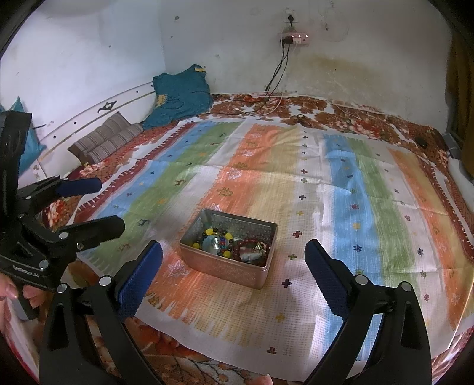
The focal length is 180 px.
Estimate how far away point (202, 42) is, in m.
0.923
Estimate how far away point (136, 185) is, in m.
0.503
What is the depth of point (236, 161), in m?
0.564
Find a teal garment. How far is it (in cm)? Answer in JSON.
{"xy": [181, 92], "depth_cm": 101.2}
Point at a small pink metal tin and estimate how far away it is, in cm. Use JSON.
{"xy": [267, 237], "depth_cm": 31.2}
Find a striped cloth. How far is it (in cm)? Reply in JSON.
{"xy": [370, 207], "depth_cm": 37.1}
